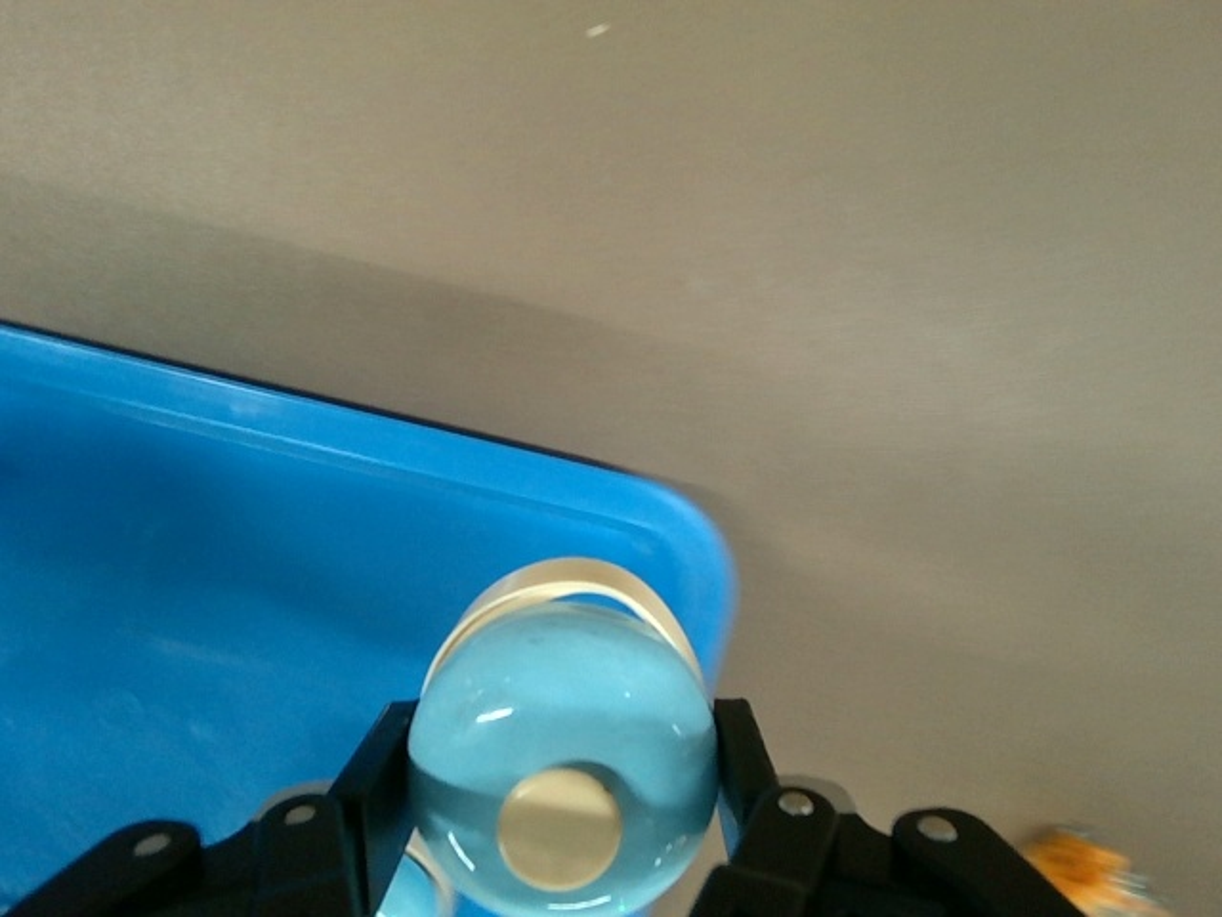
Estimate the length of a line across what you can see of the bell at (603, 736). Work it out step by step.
Actual span ≈ 5.5 cm
Opposite edges: (409, 740), (714, 734)
Apparent span = √((714 - 409)² + (740 - 734)²) = 305 px
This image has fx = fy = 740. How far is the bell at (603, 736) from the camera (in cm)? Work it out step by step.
Depth = focal length × actual span / apparent span = 740 × 5.5 / 305 = 13.3 cm
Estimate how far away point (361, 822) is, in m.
0.118
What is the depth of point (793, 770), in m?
0.272
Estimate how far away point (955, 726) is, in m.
0.269
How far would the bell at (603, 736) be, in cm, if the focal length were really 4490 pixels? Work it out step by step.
Depth = focal length × actual span / apparent span = 4490 × 5.5 / 305 = 81.0 cm
